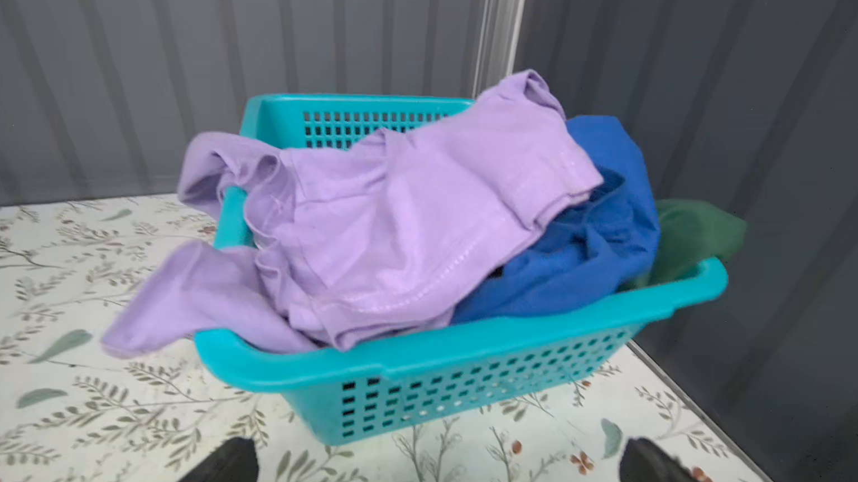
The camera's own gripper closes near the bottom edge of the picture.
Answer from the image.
### Is the cloth @ (384, 225) at a distance of less than 18 centimetres from the tips of the gripper fingers?
yep

### How far across, left or right, is the teal basket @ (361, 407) from the jaws, in centimeters?
3.7 centimetres left

### Is the teal basket still farther away than 4 centimetres along the line the tool tip is pointing?
yep

